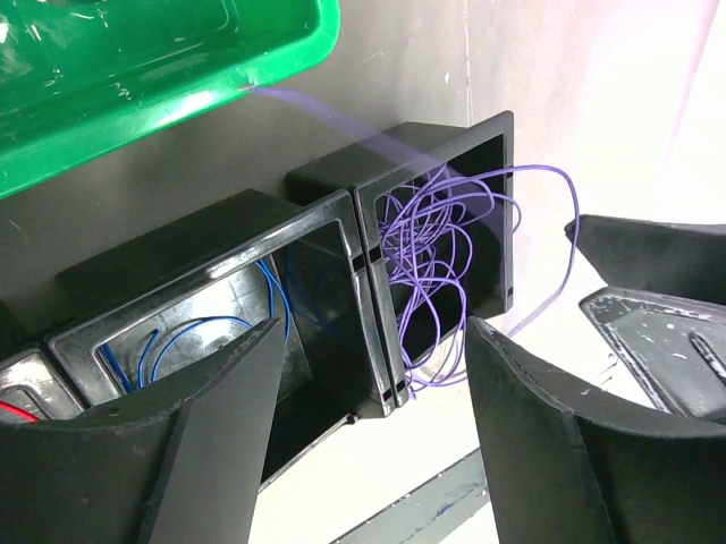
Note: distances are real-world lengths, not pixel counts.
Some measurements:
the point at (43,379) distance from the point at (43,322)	7.8 centimeters
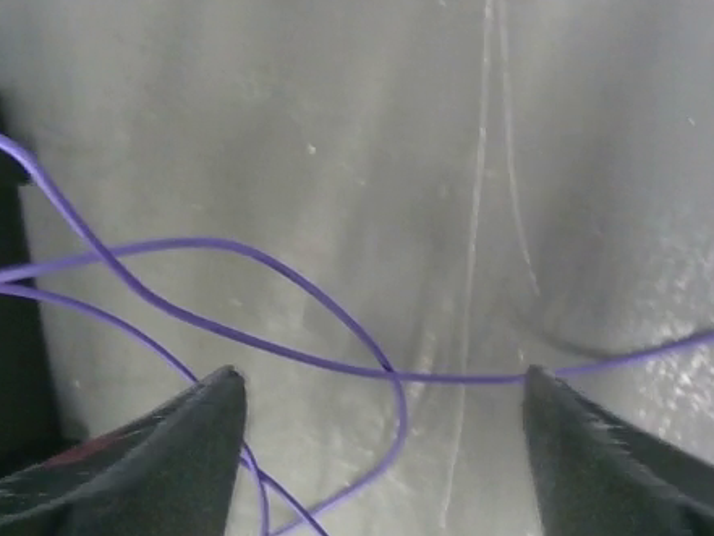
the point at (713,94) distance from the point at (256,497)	16.5 centimeters
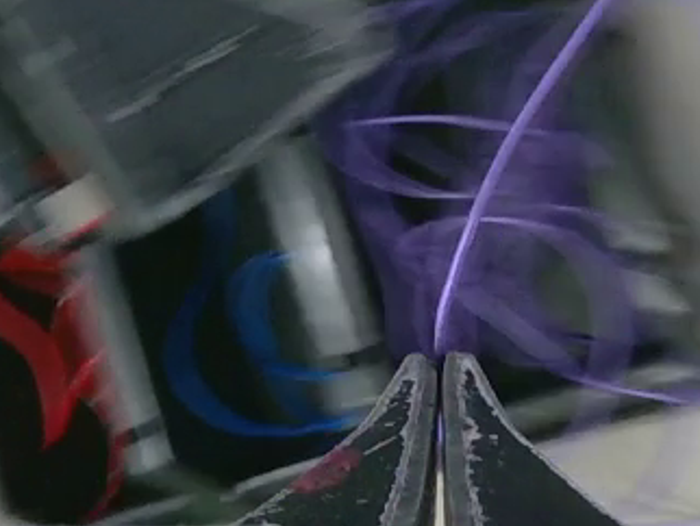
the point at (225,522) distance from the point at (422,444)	33.4 centimeters
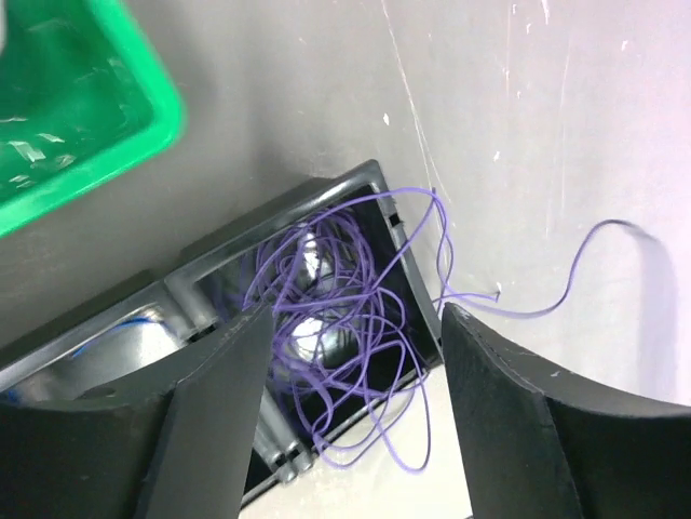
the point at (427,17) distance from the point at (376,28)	4.4 centimeters
